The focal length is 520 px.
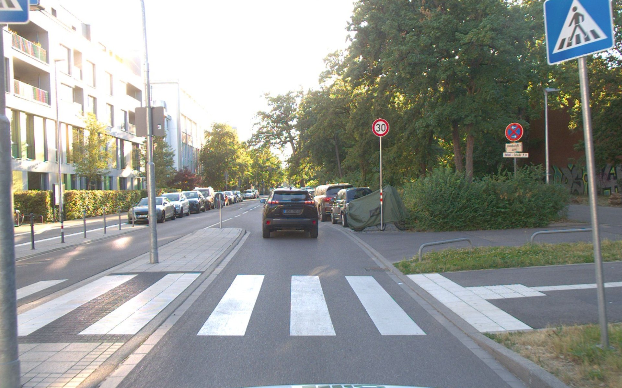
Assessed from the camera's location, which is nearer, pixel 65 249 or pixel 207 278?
pixel 207 278

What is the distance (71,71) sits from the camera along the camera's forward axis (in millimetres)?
41860

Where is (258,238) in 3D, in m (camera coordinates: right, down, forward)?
(-1.86, 1.44, 16.71)

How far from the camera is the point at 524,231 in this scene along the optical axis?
51.9 feet

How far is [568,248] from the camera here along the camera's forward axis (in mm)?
11151

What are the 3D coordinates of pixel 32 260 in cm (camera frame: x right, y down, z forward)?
(-731, 171, 1351)

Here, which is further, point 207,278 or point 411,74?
point 411,74

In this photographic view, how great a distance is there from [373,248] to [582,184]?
3329 centimetres

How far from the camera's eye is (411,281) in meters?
9.09

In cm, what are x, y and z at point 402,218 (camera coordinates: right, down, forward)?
(301, 92, 1830)

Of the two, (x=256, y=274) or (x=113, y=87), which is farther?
(x=113, y=87)

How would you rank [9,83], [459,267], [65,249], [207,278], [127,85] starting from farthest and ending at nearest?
1. [127,85]
2. [9,83]
3. [65,249]
4. [459,267]
5. [207,278]

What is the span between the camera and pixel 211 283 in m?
8.75

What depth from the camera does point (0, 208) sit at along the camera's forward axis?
29.2 meters

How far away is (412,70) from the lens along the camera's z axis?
16765 mm

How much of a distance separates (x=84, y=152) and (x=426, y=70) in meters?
29.9

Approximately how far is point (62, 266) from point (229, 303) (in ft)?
20.8

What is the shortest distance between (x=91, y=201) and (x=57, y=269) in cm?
2468

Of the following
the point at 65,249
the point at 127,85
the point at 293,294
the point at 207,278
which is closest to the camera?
the point at 293,294

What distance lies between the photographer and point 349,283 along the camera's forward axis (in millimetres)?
8871

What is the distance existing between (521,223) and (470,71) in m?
5.07

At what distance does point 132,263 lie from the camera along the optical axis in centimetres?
1117

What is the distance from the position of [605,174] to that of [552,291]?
35145 mm
